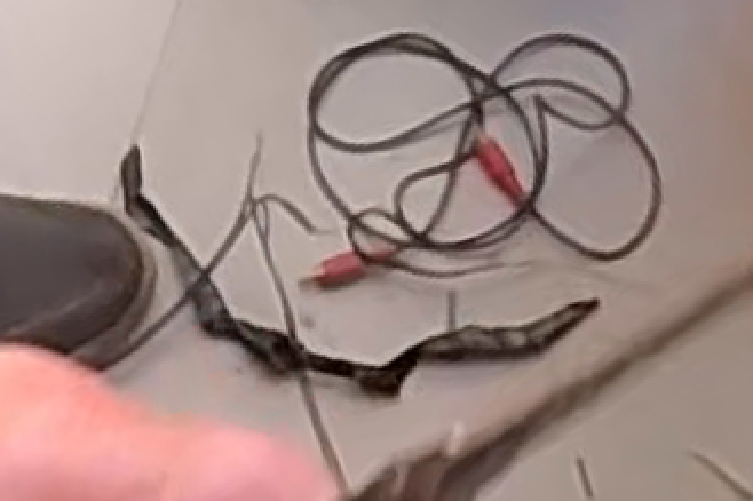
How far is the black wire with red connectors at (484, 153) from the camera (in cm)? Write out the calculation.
Edge pixels: (305, 153), (654, 153)
Real size ≈ 16.5 cm
Apparent size = 654 - 305 = 349 px
Focal length ≈ 1720 px
Distance = focal length · real size / apparent size = 1720 · 16.5 / 349 = 81.3 cm
